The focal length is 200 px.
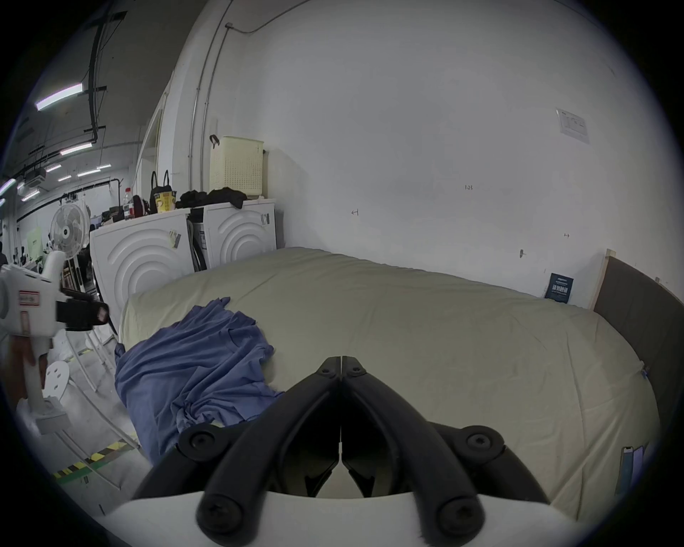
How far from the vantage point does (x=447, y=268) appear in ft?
3.33

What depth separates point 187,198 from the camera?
3.356ft

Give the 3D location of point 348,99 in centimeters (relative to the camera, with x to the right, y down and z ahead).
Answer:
(4.0, -111.4, 98.2)

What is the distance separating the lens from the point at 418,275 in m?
0.93

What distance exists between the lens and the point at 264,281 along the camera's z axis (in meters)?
0.80

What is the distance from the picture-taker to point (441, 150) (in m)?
0.84

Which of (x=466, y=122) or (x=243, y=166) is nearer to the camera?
(x=466, y=122)

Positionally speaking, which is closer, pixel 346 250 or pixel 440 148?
pixel 440 148

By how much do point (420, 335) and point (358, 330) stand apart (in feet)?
0.54

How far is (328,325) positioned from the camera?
0.54 m

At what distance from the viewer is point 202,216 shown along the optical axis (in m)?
0.92

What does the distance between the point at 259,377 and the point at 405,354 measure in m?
0.32

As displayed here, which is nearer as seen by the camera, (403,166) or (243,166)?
(403,166)

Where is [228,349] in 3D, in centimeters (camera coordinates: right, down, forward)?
(-27.3, 18.3, 41.4)

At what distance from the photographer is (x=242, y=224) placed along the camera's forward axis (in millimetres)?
1166

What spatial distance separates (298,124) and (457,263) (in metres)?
1.44

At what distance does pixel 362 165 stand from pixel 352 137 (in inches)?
7.86

